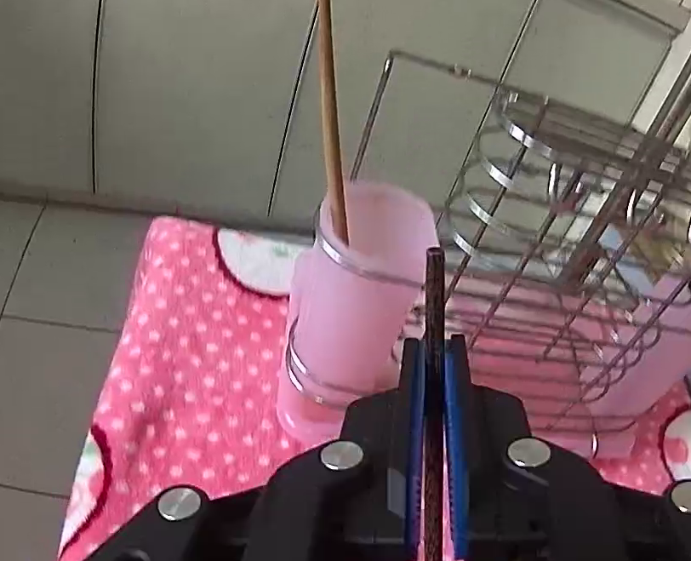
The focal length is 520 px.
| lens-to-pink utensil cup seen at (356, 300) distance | 0.255 metres |
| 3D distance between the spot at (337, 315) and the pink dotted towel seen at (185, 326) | 0.158 metres |
